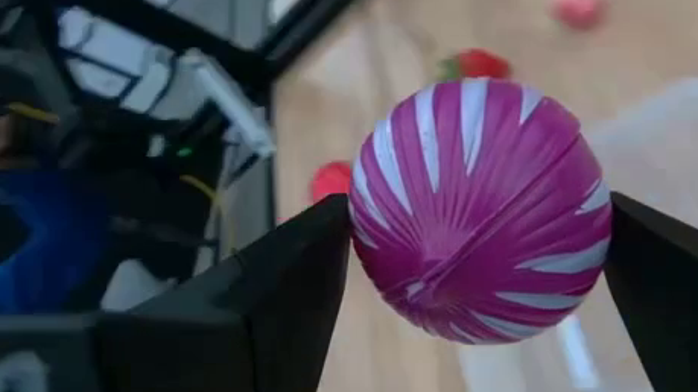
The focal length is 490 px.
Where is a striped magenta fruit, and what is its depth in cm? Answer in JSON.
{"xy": [481, 208], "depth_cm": 8.6}
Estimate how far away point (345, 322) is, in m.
0.40
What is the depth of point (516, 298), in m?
0.09
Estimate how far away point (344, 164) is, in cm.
42.6
